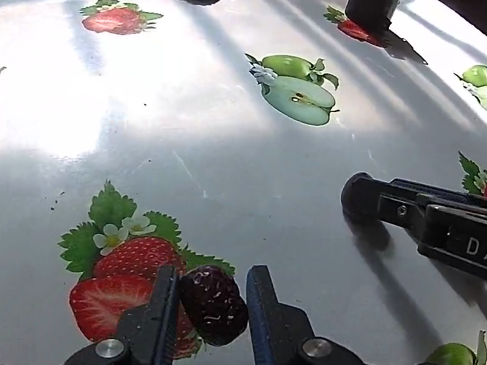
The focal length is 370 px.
Would the centre of the photo get closer to the dark pot at <373, 5> if the dark pot at <373, 5> were nudged slightly leftward? -> Yes.
Would pulling the dark pot at <373, 5> to the right bring it closer to the centre of the photo? -> No.
